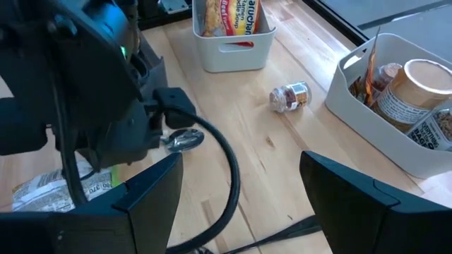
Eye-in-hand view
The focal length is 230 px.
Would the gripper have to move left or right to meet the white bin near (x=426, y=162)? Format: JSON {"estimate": "right"}
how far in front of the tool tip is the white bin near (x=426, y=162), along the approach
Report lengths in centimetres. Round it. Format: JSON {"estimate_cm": 15}
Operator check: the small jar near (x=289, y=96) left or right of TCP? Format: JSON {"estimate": "right"}
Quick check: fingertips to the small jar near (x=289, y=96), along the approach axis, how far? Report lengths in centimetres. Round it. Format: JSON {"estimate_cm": 25}
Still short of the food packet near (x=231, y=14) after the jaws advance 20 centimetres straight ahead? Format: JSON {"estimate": true}
